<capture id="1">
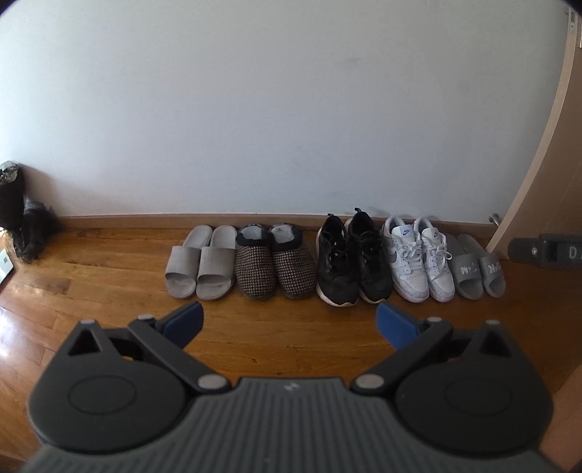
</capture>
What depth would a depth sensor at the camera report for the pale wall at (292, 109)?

57.5 cm

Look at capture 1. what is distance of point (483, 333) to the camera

7.7 cm

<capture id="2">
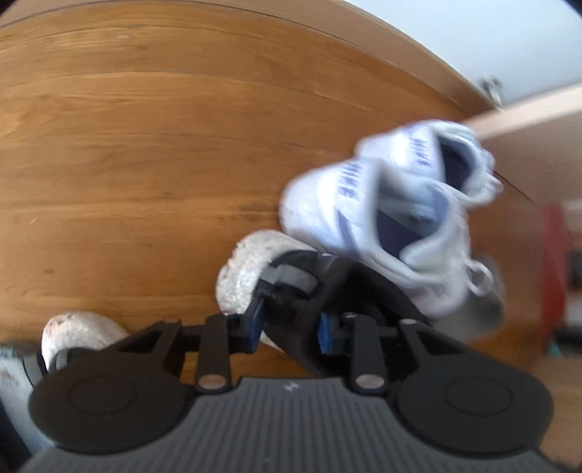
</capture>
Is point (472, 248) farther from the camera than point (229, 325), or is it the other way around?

point (472, 248)

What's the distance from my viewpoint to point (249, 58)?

22.6 cm

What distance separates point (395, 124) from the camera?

31.6 cm

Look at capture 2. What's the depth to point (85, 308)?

16.0 cm

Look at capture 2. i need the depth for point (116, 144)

17.4 cm

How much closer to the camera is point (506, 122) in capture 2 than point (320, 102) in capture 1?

27.5 cm

